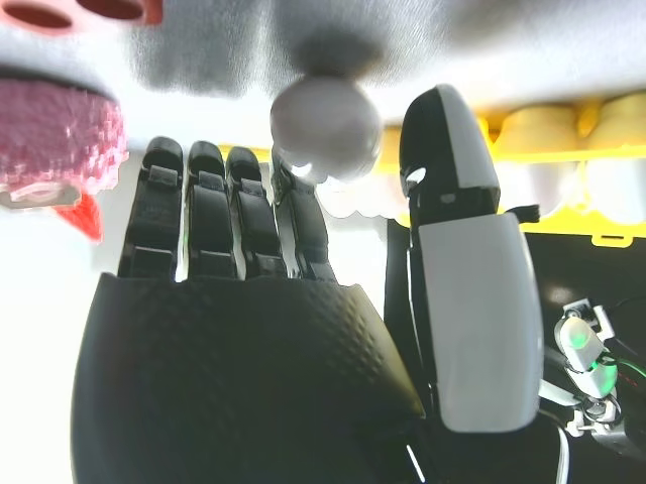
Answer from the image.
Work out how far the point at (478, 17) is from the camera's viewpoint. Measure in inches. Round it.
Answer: 3 inches
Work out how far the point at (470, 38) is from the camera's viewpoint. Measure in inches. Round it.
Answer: 4 inches
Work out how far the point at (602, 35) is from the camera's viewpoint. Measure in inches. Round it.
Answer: 3 inches
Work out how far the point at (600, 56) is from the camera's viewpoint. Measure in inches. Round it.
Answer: 4 inches
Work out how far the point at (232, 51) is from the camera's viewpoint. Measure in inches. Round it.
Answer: 4 inches
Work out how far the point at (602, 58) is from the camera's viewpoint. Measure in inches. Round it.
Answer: 4 inches
